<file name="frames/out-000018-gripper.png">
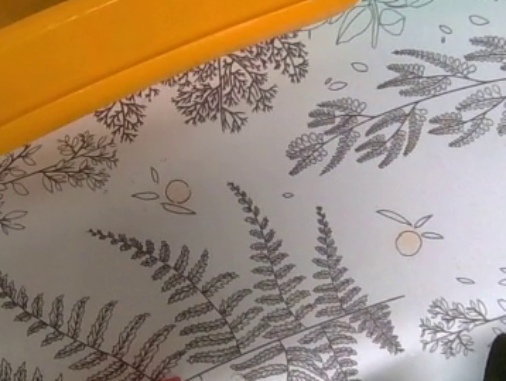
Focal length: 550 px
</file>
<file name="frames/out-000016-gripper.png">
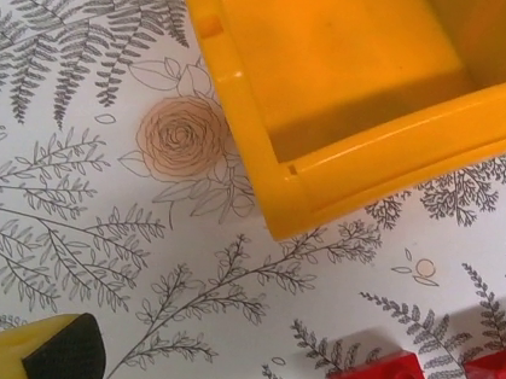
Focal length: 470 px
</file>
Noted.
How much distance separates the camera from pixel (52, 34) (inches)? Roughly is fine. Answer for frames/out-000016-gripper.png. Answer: 9
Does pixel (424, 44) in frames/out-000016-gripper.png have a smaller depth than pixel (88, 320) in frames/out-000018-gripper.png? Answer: no
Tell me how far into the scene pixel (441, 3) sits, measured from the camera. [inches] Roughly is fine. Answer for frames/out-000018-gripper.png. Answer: 7
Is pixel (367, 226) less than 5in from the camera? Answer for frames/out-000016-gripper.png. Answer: no
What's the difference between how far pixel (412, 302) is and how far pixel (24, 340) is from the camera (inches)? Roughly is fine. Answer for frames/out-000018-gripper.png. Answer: 1
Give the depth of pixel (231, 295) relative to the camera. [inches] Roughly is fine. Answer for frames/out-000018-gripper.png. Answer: 6
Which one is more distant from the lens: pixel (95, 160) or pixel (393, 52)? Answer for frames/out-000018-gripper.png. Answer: pixel (393, 52)
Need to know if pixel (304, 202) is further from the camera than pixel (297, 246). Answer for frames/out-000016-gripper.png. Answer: no
